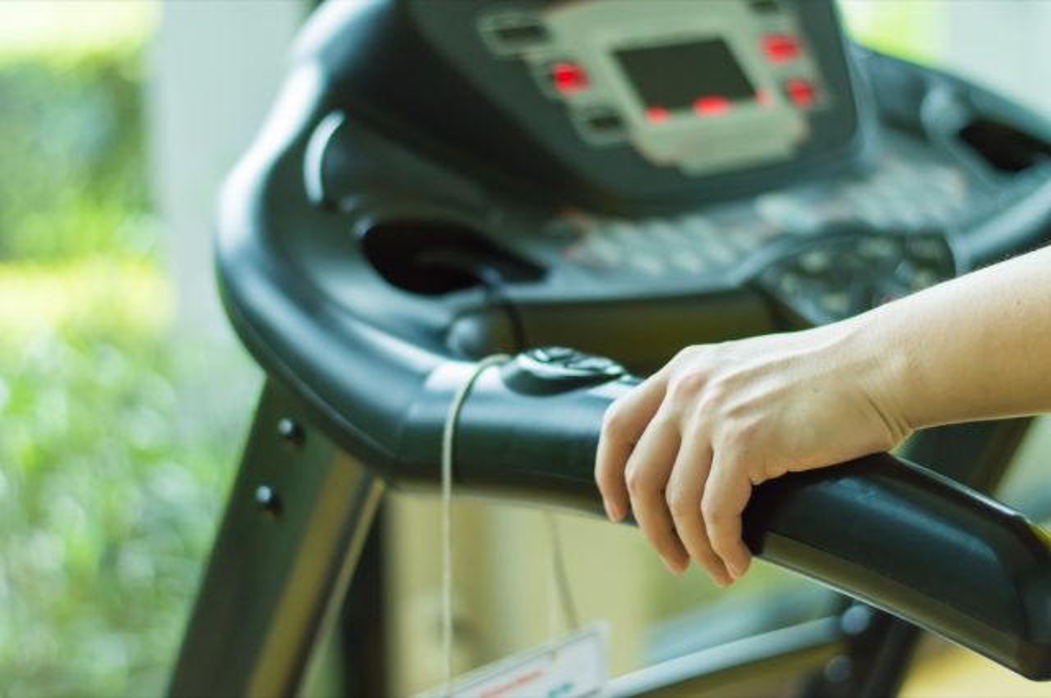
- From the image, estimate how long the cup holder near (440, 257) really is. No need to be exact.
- Roughly 0.1 meters.
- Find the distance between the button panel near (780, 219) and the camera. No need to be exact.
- Roughly 1.6 meters.
